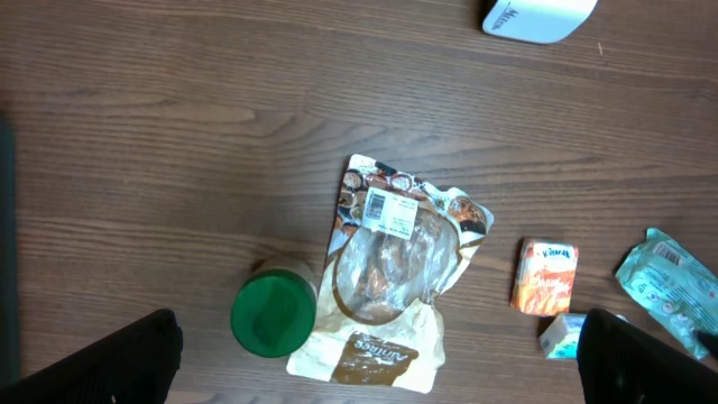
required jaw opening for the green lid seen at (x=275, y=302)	62 mm.
